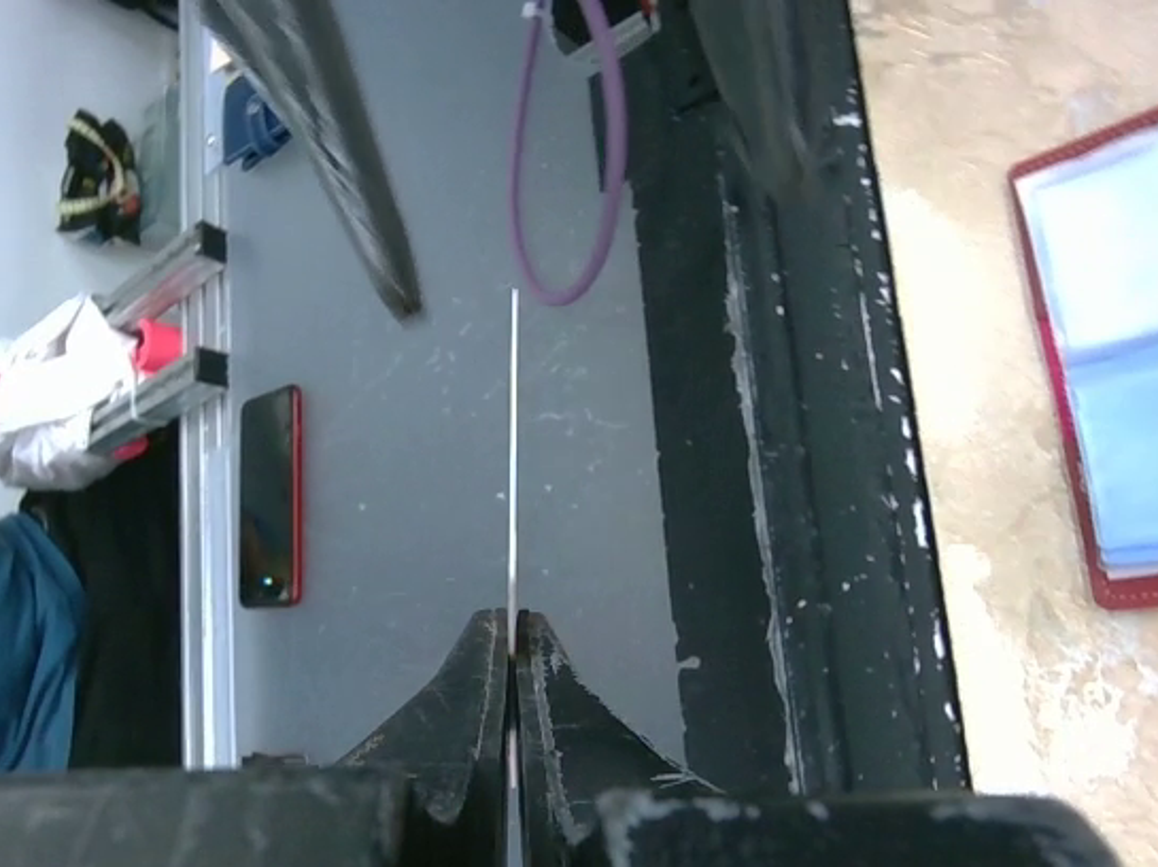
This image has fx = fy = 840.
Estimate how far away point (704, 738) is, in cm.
35.7
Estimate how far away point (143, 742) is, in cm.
85.9
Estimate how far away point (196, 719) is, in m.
0.656
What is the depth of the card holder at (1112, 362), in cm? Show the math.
Physical size ≈ 15.8 cm
Edges: (1096, 132), (1096, 602)
Size in the image = 602 − 132 = 470 px
Distance from the camera = focal length × physical size / size in the image = 840 × 15.8 / 470 = 28.2 cm
